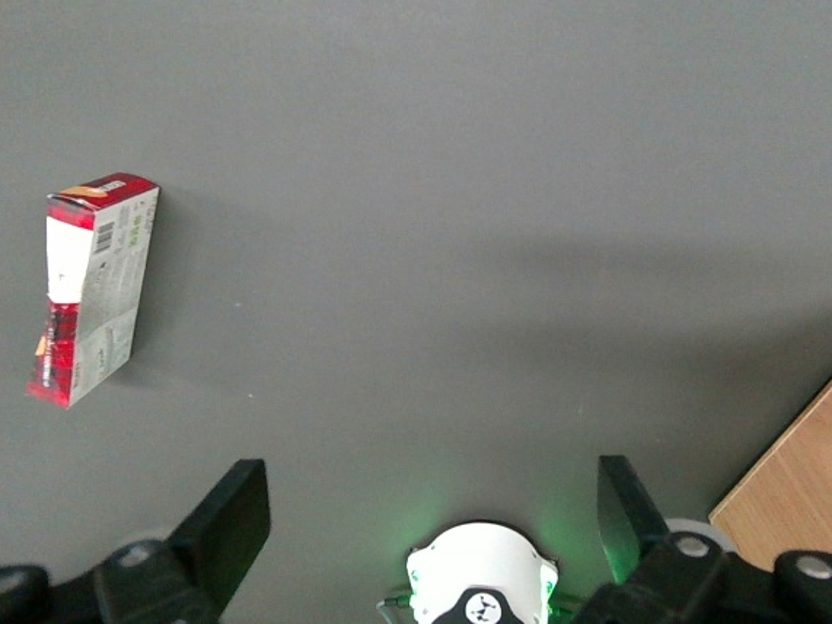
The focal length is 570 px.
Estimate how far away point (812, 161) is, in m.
0.524
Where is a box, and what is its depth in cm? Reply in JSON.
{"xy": [98, 222], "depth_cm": 48.1}
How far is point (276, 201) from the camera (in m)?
0.563
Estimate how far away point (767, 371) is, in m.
0.602
